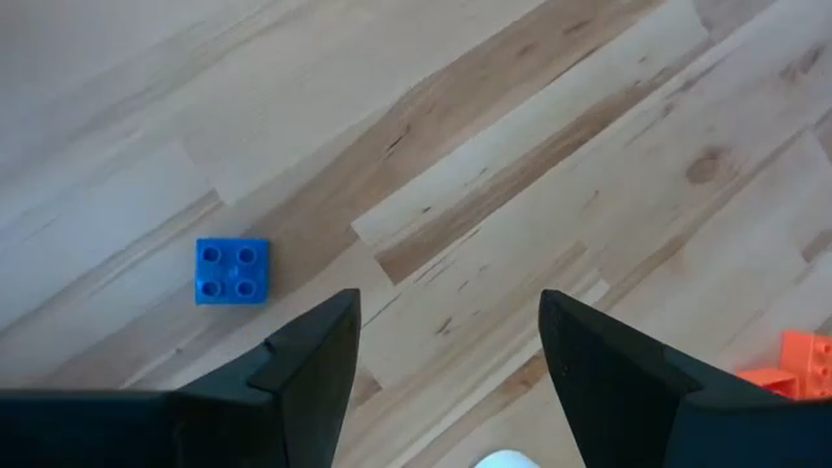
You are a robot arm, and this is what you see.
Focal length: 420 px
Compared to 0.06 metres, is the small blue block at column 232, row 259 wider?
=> No.
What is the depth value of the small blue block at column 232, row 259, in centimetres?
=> The camera sees the small blue block at column 232, row 259 at a depth of 20.0 centimetres.
